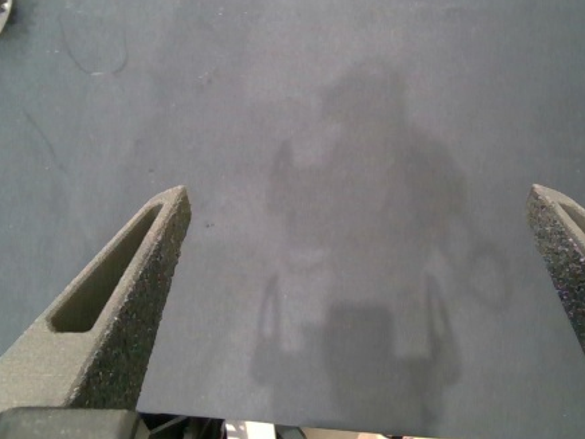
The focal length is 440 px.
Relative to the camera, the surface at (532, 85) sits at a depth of 0.303 metres.
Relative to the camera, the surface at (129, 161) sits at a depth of 0.323 metres.
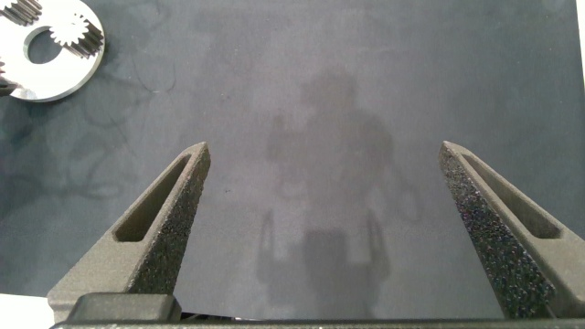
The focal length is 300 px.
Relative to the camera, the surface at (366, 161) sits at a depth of 0.322 metres.
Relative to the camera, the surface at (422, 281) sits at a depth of 0.297 metres.
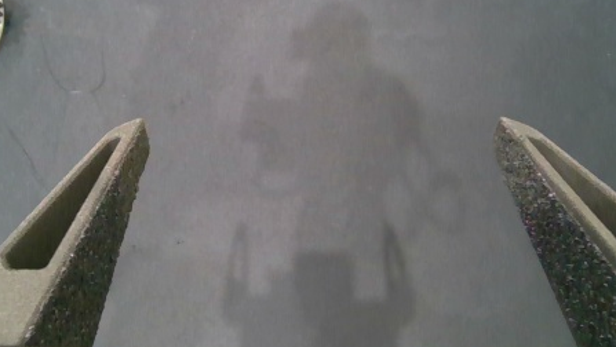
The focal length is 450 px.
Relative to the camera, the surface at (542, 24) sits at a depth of 0.361 metres.
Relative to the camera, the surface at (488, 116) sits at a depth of 0.348 metres.
